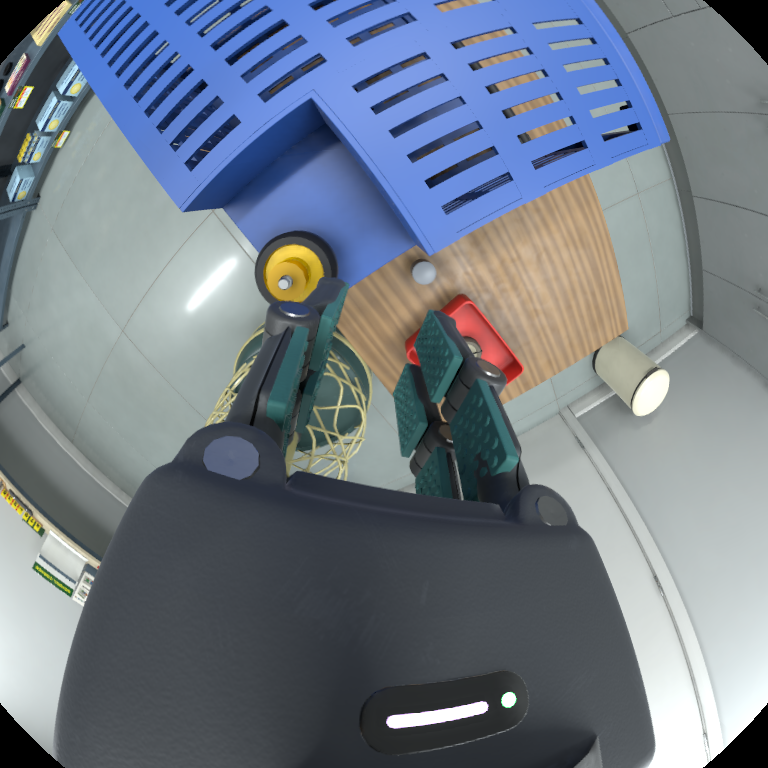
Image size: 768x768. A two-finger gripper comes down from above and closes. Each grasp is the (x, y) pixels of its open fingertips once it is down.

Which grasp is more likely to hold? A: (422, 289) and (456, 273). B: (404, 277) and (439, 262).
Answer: B

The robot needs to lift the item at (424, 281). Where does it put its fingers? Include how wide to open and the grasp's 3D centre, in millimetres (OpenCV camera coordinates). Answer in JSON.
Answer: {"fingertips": [[407, 280], [436, 259]], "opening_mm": 54, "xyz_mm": [55, -166, 416]}

